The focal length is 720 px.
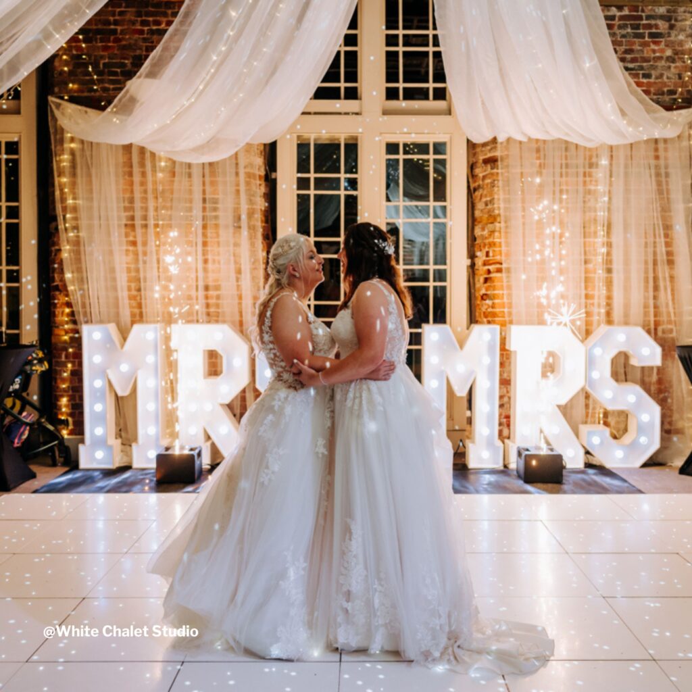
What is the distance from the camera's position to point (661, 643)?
8.50ft

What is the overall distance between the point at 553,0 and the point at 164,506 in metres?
3.38

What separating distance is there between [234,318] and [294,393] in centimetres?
287

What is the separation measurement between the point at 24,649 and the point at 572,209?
15.2 ft

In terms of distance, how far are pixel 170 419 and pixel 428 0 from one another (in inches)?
154

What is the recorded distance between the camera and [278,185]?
18.9ft

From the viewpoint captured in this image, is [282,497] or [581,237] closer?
[282,497]

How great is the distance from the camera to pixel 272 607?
8.12ft

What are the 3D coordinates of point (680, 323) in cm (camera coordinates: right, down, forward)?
(258, -17, 559)

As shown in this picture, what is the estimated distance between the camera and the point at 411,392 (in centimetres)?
275

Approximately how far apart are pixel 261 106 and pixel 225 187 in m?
1.69

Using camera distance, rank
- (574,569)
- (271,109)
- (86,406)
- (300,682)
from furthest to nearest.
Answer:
(86,406) → (271,109) → (574,569) → (300,682)

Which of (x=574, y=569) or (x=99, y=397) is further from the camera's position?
(x=99, y=397)

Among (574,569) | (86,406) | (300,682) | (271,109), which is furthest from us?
(86,406)

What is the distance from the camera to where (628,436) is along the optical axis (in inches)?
210

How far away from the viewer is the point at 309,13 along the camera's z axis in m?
3.20

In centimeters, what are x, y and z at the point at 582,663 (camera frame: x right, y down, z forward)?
(80, 108, 245)

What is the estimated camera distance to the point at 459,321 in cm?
580

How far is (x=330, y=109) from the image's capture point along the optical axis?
576 cm

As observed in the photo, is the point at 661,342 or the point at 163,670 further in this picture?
the point at 661,342

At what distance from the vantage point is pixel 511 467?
532cm

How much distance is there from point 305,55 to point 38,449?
3.56m

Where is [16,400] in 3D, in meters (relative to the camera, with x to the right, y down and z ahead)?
(-2.52, 0.42, 5.53)
